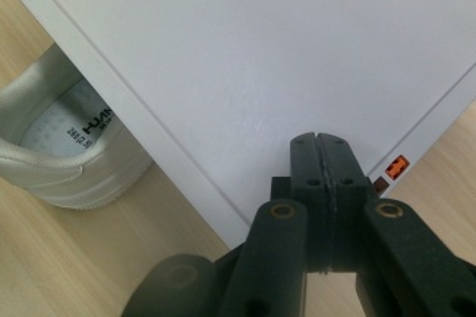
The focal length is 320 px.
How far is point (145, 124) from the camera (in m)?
0.112
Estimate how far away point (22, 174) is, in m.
0.188
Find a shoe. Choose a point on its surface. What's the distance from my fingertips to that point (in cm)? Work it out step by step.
Where the fingertips would meet: pixel (313, 159), depth: about 11.2 cm
Shoe: pixel (59, 145), depth: about 24.1 cm
Forward = object depth - fingertip depth = 24.1 - 11.2 = 12.9 cm
Right of the fingertips: about -18.3 cm
Down from the fingertips: about -0.3 cm
Straight-line distance = sqrt(forward^2 + right^2 + down^2) = sqrt(12.9^2 + (-18.3)^2 + (-0.3)^2) = 22.4 cm
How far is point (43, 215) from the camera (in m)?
0.256
